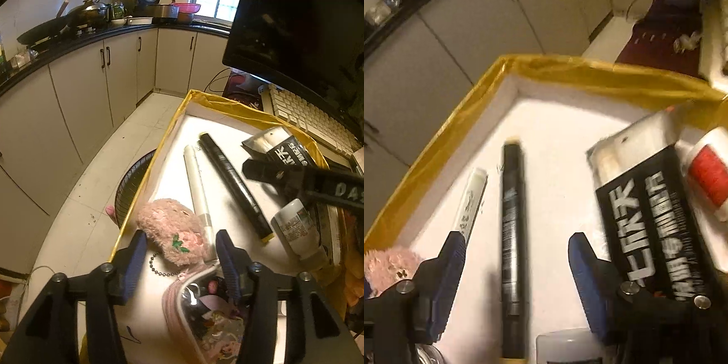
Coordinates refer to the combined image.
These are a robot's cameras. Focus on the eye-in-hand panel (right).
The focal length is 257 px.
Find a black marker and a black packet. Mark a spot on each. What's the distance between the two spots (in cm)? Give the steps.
Black marker: pixel (513, 251), depth: about 14.0 cm
Black packet: pixel (657, 229), depth: about 8.5 cm
Difference in the image plane: about 5.9 cm
Depth difference = 14.0 - 8.5 = 5.5 cm
Distance = sqrt(difference in the image plane^2 + depth difference^2) = sqrt(5.9^2 + 5.5^2) = 8.1 cm
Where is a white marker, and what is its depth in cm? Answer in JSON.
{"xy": [472, 203], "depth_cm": 18.2}
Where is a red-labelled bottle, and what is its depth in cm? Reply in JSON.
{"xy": [724, 180], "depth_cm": 8.8}
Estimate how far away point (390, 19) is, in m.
0.596
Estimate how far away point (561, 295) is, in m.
0.126
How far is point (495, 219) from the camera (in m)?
0.167
